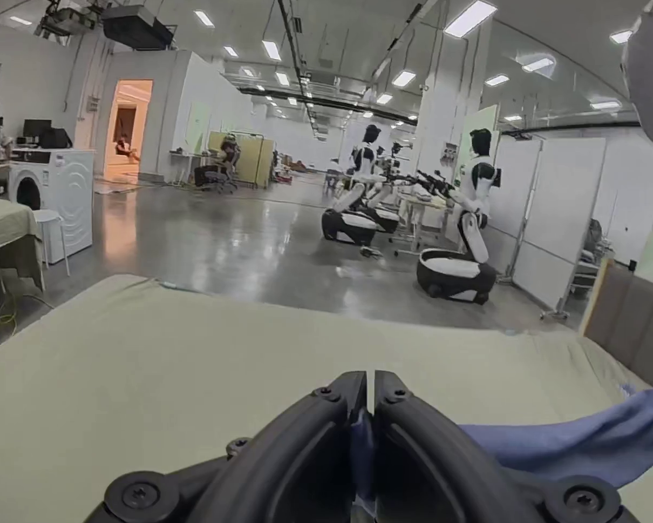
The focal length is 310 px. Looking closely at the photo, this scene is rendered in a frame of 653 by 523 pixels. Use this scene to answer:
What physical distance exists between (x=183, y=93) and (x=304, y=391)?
23.610 ft

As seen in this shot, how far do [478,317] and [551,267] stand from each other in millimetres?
1099

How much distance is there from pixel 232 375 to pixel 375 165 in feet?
12.094

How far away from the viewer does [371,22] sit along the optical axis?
5.893 metres

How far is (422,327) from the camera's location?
103.3cm

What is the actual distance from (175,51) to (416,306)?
282.41 inches

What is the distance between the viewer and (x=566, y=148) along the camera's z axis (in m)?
2.352

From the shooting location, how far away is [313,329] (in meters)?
0.918

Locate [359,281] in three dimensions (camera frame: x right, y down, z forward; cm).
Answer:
(30.2, 18.5, 284.4)

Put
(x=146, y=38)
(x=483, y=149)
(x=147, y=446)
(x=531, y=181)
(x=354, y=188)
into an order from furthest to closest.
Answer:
(x=146, y=38) → (x=354, y=188) → (x=531, y=181) → (x=483, y=149) → (x=147, y=446)

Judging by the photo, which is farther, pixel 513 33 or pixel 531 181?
pixel 513 33

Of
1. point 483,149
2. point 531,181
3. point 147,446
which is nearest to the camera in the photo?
point 147,446

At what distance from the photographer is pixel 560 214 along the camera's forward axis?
2436 millimetres

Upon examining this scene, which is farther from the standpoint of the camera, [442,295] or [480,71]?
[480,71]

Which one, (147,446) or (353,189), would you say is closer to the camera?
(147,446)

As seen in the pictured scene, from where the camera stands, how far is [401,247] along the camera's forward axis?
4231mm

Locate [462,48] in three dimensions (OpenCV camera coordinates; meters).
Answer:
(2.695, -4.423, 4.900)

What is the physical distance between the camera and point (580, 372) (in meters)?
0.758

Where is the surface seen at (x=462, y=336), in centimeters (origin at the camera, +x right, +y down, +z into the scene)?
(47.6, 27.5, 99.7)

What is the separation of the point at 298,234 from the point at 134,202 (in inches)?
115.92

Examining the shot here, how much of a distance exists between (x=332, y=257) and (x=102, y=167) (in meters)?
6.200

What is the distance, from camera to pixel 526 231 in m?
3.025

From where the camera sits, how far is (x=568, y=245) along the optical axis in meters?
2.302
